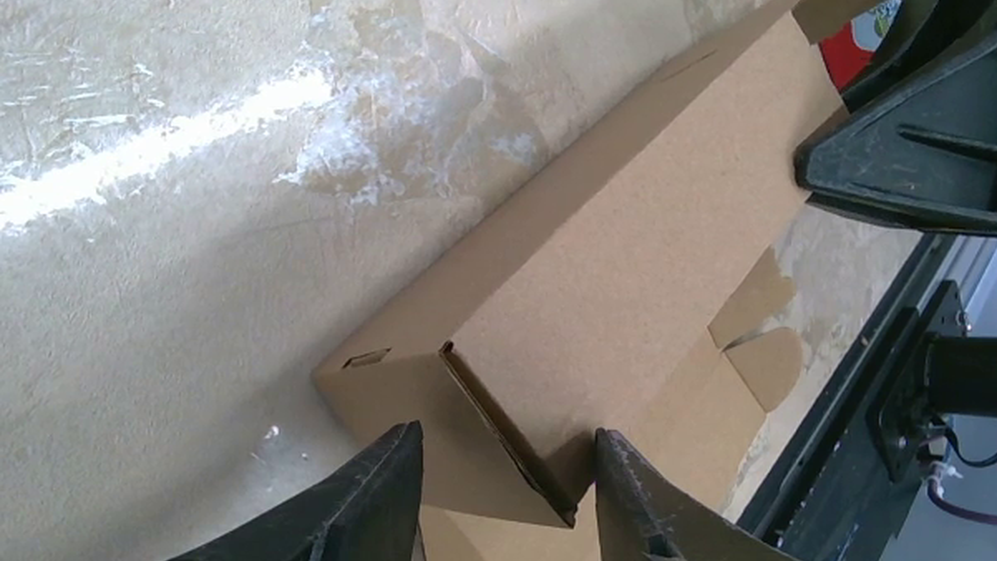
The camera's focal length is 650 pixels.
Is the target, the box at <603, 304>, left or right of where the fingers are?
Pretty sure it's right.
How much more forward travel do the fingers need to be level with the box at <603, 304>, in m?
It's 0.025 m.
